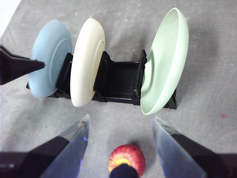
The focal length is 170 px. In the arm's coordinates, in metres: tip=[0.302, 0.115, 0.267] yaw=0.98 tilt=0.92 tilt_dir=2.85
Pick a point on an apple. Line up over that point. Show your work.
Apple: pixel (127, 157)
Spot straight below the gripper: (164, 156)
Error right in the image ≈ -0.061 m
Error up in the image ≈ -0.006 m
Image right, in the arm's axes = (cos(yaw), sin(yaw)) = (cos(0.98), sin(0.98)) = (0.557, 0.830)
Image up, in the arm's axes = (-sin(yaw), cos(yaw)) = (-0.830, 0.557)
Move = error right × image right + error up × image up = -0.061 × (0.557, 0.830) + (-0.006) × (-0.830, 0.557) = (-0.029, -0.054) m
Target = tip + move = (0.302, 0.115) + (-0.029, -0.054) = (0.273, 0.061) m
Length of the move = √((-0.029)² + (-0.054)²) = 0.061 m
Lined up already (within 0.02 m)? 0.061 ≥ 0.02, so no
